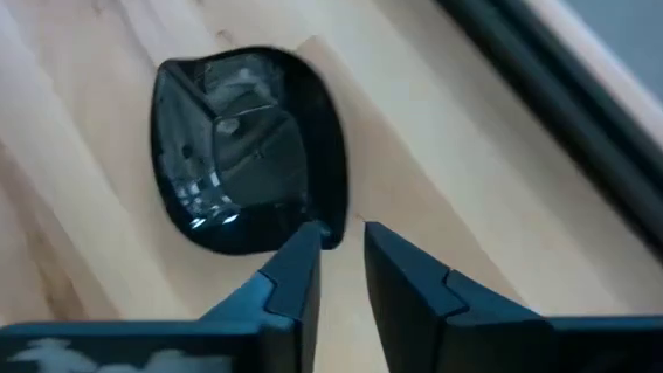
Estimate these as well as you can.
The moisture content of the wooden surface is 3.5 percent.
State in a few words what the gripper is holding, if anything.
Nothing, it's empty

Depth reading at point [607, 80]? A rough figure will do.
16 cm.

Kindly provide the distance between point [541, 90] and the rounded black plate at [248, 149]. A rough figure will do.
12 cm.

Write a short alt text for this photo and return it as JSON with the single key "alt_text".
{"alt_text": "A glossy black dish on a pale wooden surface, seen from above with dark gripper fingers at the bottom edge."}

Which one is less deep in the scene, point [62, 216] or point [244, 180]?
Point [244, 180].

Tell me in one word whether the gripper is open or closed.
Open

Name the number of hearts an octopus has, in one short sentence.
An octopus has three hearts.

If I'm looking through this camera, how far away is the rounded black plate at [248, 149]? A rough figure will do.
16 cm.

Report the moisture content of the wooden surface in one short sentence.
The wooden surface has a moisture content of 3.5 percent.

